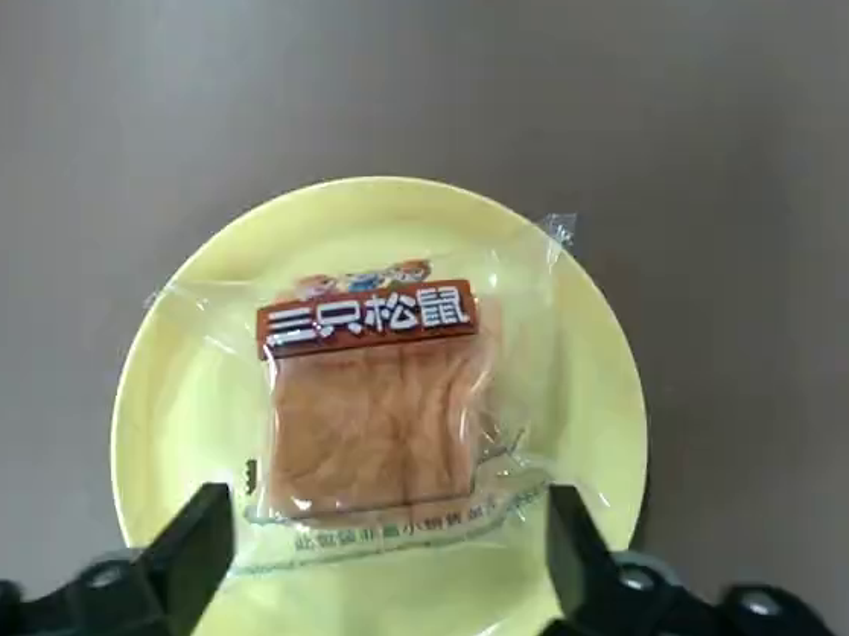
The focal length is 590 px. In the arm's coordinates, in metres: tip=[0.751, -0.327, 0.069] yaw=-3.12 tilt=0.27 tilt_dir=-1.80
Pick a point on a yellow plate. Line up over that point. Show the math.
Yellow plate: pixel (457, 603)
Where the gripper would land: (392, 490)
Error right in the picture ≈ 0.024 m
Error up in the picture ≈ -0.049 m
Picture right, in the arm's axes = (cos(yaw), sin(yaw)) = (cos(-3.12), sin(-3.12)) = (-1.000, -0.022)
Picture up, in the arm's axes = (-sin(yaw), cos(yaw)) = (0.022, -1.000)
Move = error right × picture right + error up × picture up = 0.024 × (-1.000, -0.022) + (-0.049) × (0.022, -1.000) = (-0.025, 0.048) m
Goal = tip + move = (0.751, -0.327) + (-0.025, 0.048) = (0.726, -0.279) m
Length of the move = √((-0.025)² + 0.048²) = 0.054 m
Lined up before the move (within 0.02 m)? 0.054 ≥ 0.02, so no
